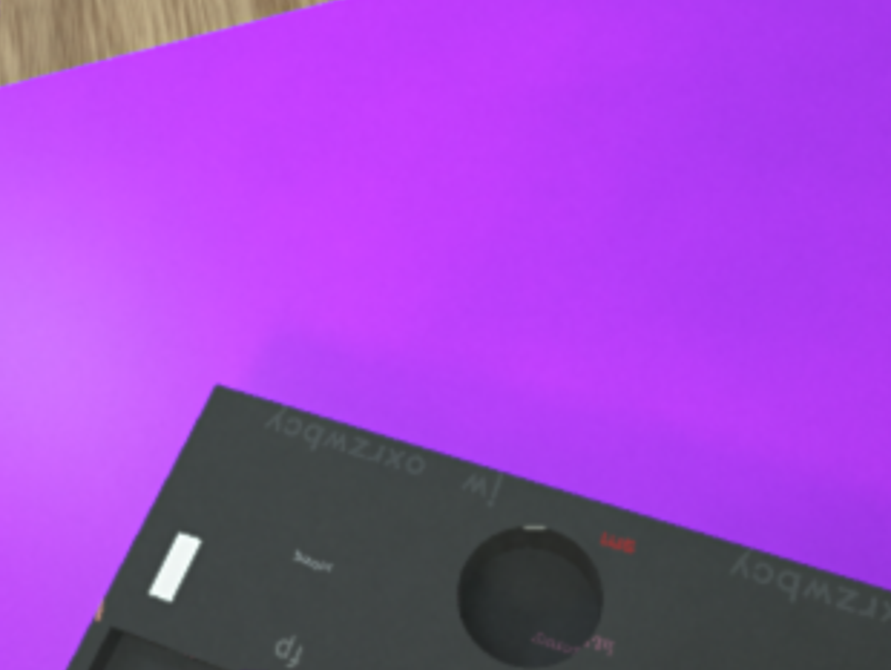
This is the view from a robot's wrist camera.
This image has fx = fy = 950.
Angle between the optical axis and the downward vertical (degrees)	32
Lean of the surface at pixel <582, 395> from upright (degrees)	90
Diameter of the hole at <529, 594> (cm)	3
